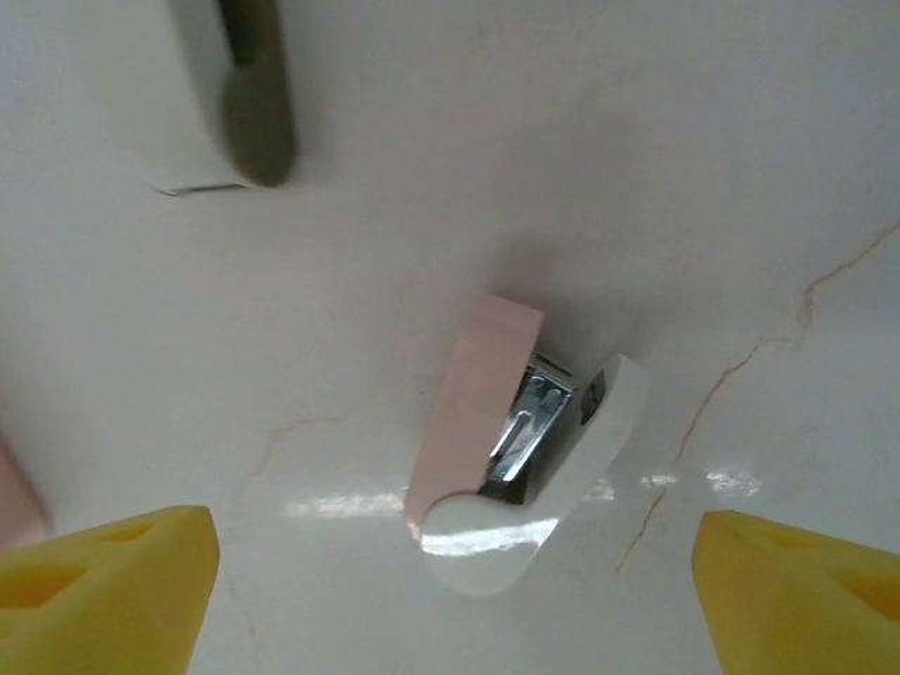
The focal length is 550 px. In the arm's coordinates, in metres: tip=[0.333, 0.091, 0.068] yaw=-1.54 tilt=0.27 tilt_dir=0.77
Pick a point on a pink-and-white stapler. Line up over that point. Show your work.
Pink-and-white stapler: pixel (521, 450)
Where the gripper would land: (479, 454)
Error right in the image ~ 0.009 m
Error up in the image ~ 0.000 m
Image right, in the arm's axes = (cos(yaw), sin(yaw)) = (cos(-1.54), sin(-1.54)) = (0.031, -1.000)
Image up, in the arm's axes = (-sin(yaw), cos(yaw)) = (1.000, 0.031)
Move = error right * image right + error up * image up = 0.009 * (0.031, -1.000) + 0.000 * (1.000, 0.031) = (0.000, -0.009) m
Goal = tip + move = (0.333, 0.091) + (0.000, -0.009) = (0.333, 0.082) m
Length of the move = sqrt(0.000**2 + (-0.009)**2) = 0.009 m
Lined up before moving (within 0.02 m)? 0.009 < 0.02, so yes
